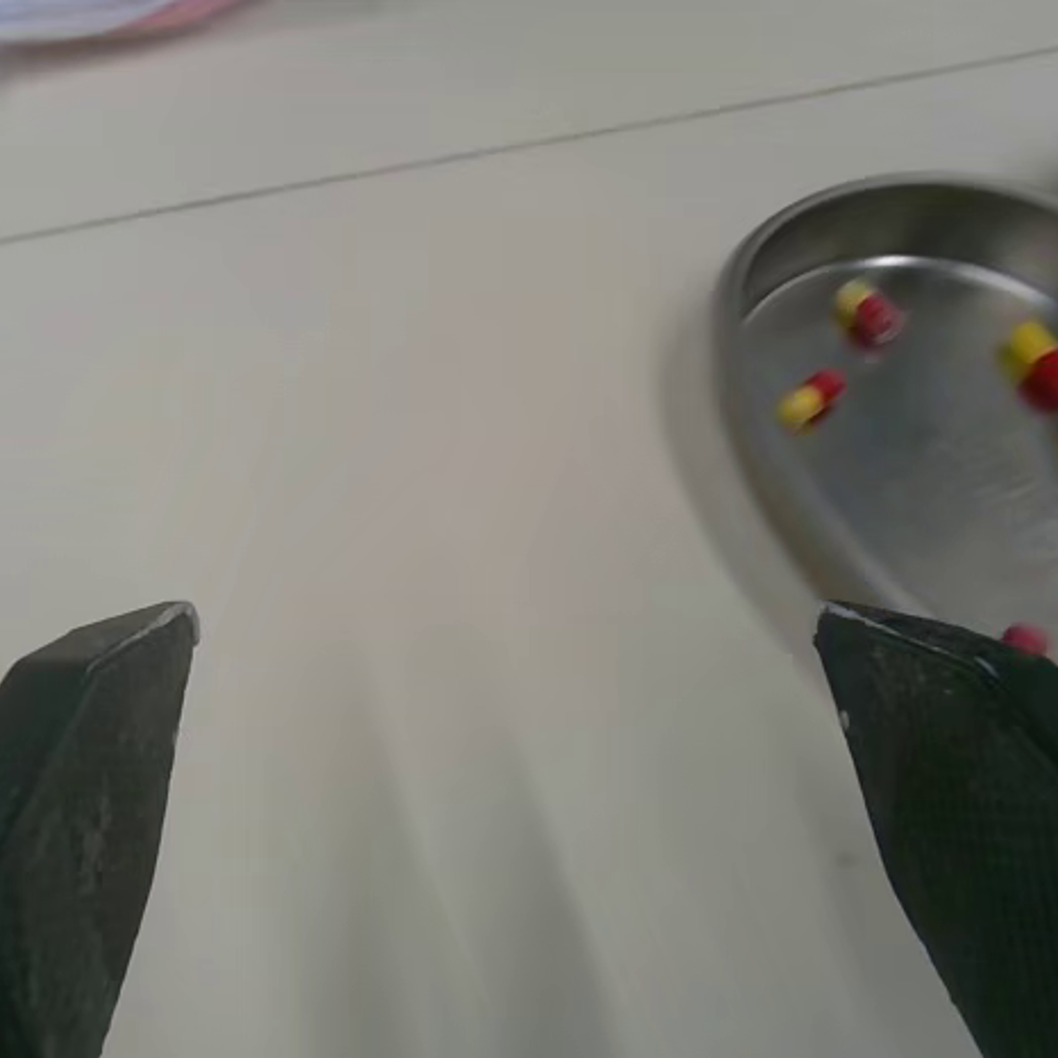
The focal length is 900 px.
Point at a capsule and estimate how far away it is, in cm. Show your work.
Pixel: (866, 312)
Edges: (841, 289), (890, 339)
Span in pixels = sqrt((890 - 841)**2 + (339 - 289)**2) = 70 px
Actual span ~ 1.8 cm
Distance from the camera = focal length * actual span / span in pixels = 900 * 1.8 / 70 = 23.1 cm
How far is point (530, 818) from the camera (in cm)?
16.5
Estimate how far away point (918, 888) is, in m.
0.08
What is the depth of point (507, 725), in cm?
17.5
